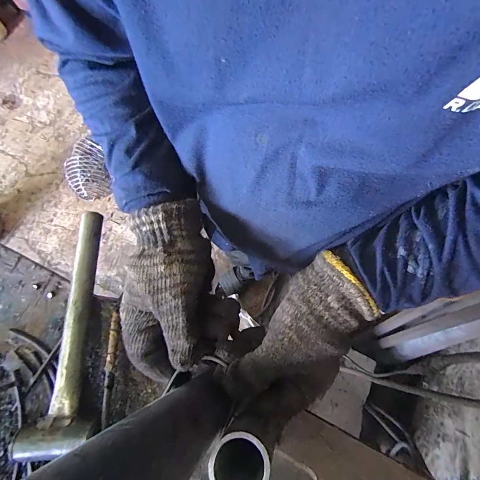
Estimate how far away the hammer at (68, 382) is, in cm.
32.0
